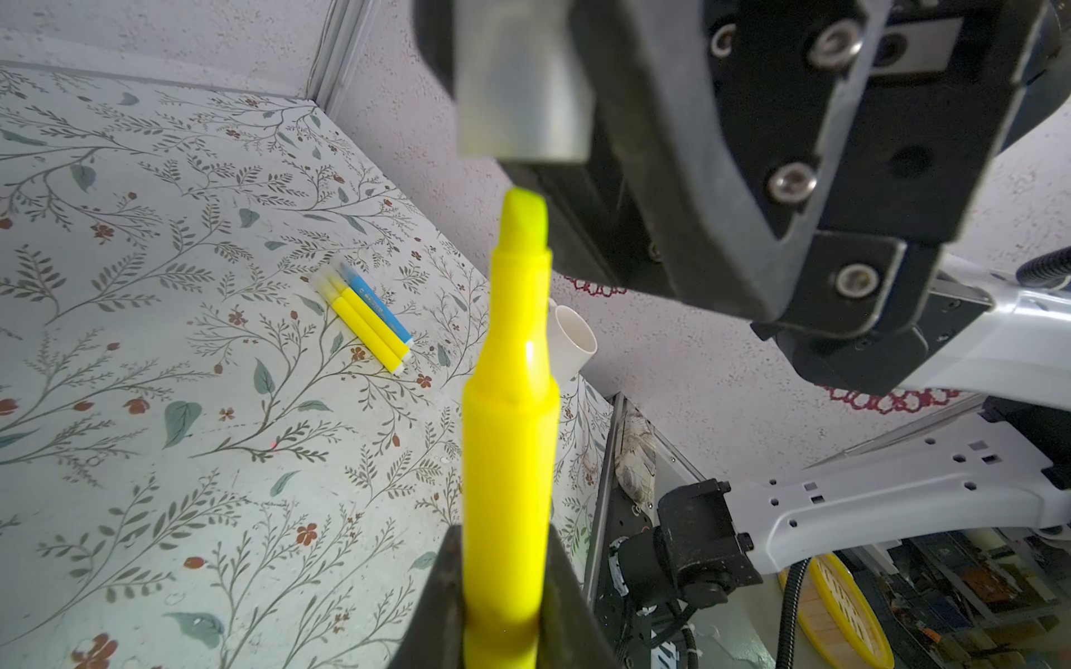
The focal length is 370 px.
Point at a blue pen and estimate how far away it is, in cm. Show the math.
Pixel: (358, 284)
Endpoints: (337, 263), (412, 341)
Apparent span = sqrt((412 - 337)^2 + (341 - 263)^2) = 108 px
Actual span ≈ 12.3 cm
Depth = focal length * actual span / apparent span = 370 * 12.3 / 108 = 42.1 cm
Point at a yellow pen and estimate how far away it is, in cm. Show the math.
Pixel: (321, 282)
Endpoints: (317, 270), (395, 374)
Apparent span = sqrt((395 - 317)^2 + (374 - 270)^2) = 130 px
Actual span ≈ 13.7 cm
Depth = focal length * actual span / apparent span = 370 * 13.7 / 130 = 39.0 cm
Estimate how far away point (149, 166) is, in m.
0.35
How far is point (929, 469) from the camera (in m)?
0.28
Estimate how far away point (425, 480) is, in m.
0.34
